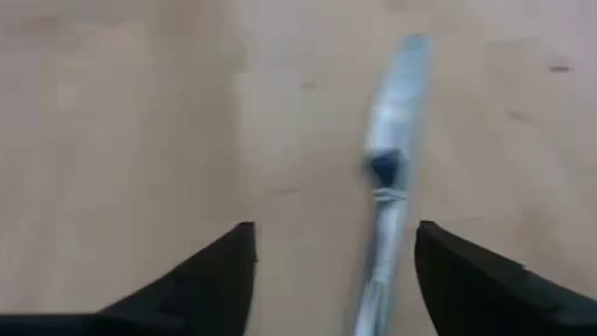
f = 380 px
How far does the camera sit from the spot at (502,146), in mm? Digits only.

173

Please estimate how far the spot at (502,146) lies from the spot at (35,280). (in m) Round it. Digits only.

0.20

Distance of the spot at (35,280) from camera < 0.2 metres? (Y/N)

Y

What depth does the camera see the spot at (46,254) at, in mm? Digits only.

144

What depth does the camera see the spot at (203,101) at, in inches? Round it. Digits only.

7

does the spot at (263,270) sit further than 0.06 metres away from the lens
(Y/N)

Y

